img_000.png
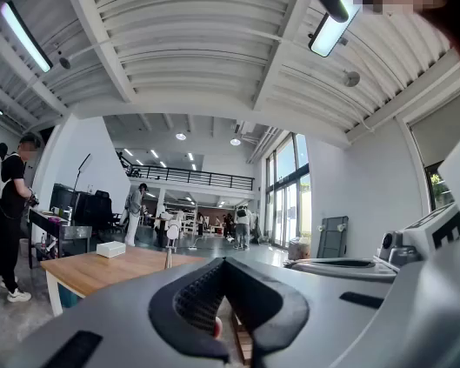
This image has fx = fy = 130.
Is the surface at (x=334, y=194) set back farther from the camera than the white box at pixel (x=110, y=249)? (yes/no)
Yes.

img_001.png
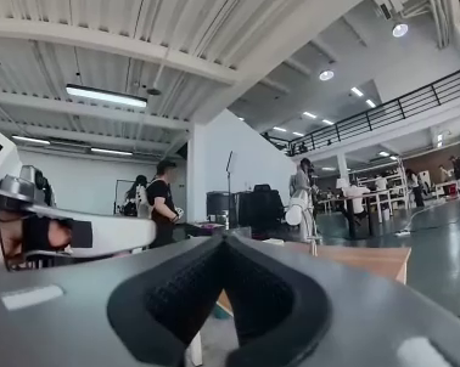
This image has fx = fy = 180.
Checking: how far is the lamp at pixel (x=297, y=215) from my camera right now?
The depth is 0.57m.

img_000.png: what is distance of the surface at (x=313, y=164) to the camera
The surface at (x=313, y=164) sits about 3.20m away.

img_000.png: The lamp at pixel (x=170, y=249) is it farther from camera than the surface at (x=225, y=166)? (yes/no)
No.

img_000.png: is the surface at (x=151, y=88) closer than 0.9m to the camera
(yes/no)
No.

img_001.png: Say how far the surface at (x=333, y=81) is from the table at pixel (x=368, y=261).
7.75m or so.

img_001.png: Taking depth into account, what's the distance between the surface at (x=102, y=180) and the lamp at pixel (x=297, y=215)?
It comes to 5.59m.

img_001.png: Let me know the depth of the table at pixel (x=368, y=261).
Approximately 0.88m.

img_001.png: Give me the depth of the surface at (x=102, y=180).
Roughly 4.66m.

